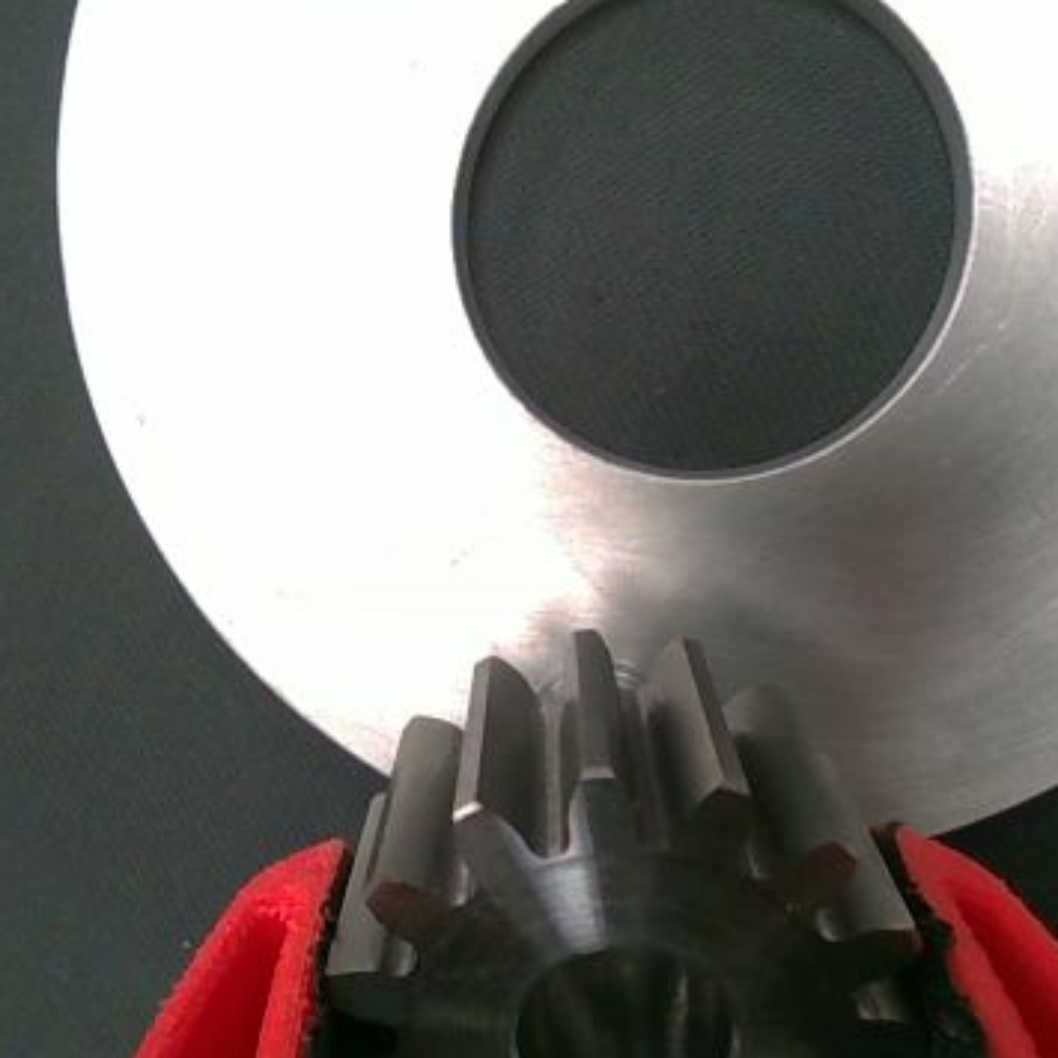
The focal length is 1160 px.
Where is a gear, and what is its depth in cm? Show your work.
Location: (627, 931)
Edges: (331, 949), (912, 932)
Apparent span = √((912 − 331)² + (949 − 932)²) = 581 px
Real span ≈ 4.0 cm
Distance from the camera = focal length × real span ÷ apparent span = 1160 × 4.0 ÷ 581 = 8.0 cm
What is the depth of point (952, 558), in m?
0.117
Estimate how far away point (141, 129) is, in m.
0.117
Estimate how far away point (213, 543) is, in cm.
12.6
